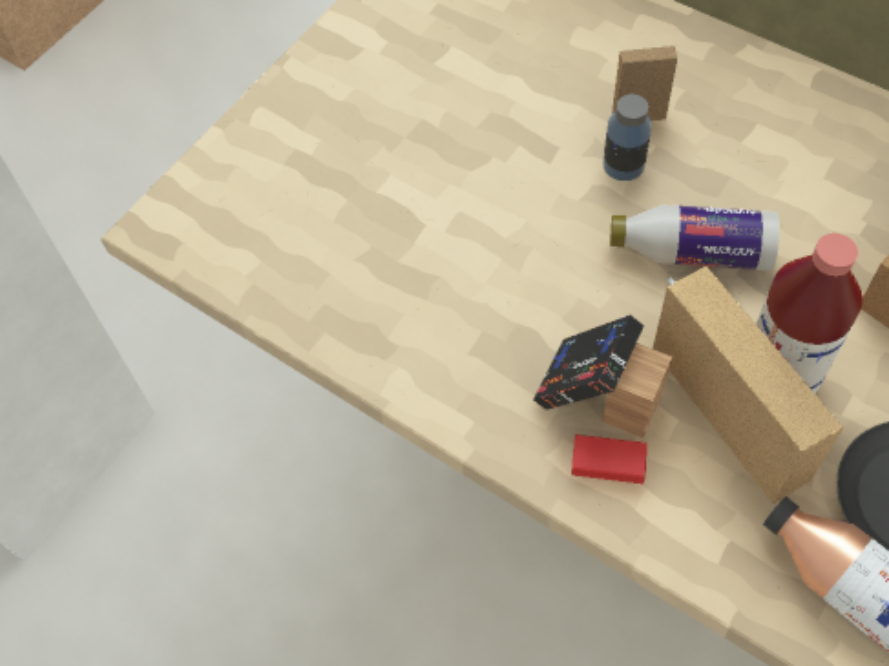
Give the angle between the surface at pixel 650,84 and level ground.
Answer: 90 degrees
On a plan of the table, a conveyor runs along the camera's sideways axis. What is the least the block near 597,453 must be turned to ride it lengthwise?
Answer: 8 degrees
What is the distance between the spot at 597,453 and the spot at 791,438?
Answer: 17 cm
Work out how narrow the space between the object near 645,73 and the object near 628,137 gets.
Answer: 3 cm
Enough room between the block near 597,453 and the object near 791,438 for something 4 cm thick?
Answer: yes
